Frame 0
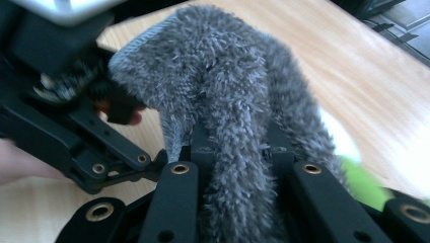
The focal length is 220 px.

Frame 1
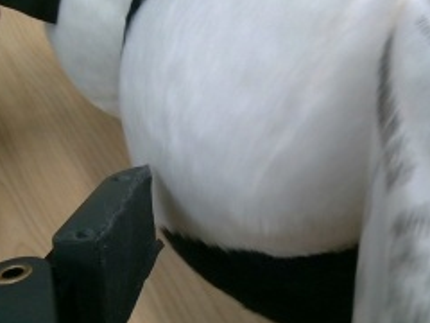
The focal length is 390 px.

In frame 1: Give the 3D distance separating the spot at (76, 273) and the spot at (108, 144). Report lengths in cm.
21.6 cm.
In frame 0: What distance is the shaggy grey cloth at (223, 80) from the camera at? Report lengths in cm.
9.0 cm.
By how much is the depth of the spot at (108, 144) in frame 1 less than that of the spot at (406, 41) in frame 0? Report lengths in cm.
99.9 cm.
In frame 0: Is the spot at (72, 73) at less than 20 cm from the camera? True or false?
True.
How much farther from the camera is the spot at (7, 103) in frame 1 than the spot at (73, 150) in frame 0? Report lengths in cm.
22.1 cm.
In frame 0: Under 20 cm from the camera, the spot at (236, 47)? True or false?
True.
